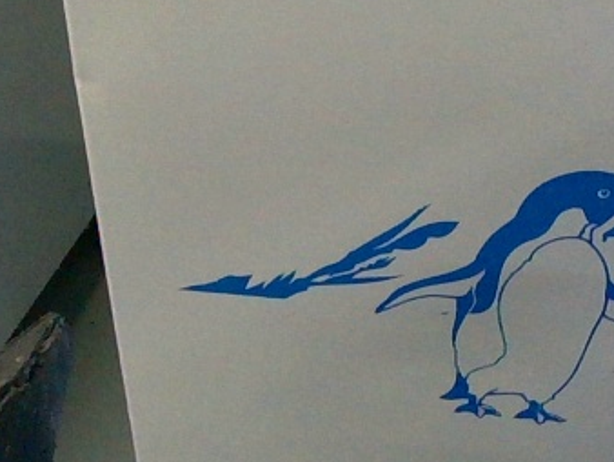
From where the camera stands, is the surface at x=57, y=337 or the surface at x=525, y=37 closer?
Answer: The surface at x=57, y=337
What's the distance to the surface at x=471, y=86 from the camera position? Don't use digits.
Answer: Two hundred forty millimetres
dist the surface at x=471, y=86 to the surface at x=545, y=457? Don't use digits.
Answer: One hundred ninety-two millimetres
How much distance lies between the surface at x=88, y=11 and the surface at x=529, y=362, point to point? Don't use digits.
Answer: Two hundred twenty-four millimetres
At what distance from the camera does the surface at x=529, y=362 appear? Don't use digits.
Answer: Three hundred twelve millimetres
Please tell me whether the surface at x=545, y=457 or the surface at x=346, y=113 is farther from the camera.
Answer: The surface at x=545, y=457
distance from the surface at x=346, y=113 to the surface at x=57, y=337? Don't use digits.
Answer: One hundred seventy-four millimetres
